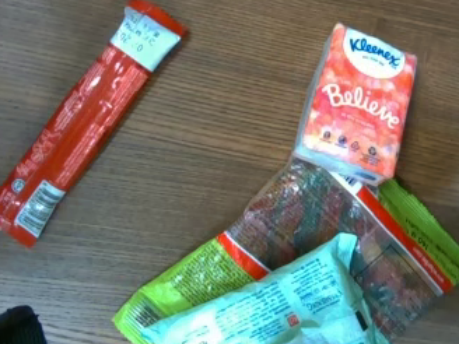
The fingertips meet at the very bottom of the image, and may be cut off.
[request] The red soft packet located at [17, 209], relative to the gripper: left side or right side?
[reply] For the red soft packet located at [17, 209], it's left.
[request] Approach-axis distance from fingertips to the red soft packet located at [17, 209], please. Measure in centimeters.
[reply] The red soft packet located at [17, 209] is 14.6 centimeters ahead.
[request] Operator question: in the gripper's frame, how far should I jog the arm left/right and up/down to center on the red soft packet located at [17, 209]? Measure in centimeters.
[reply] In the tool frame, pointing the fingers straight at the red soft packet located at [17, 209] calls for a shift of 14.2 centimeters left and 5.8 centimeters down.
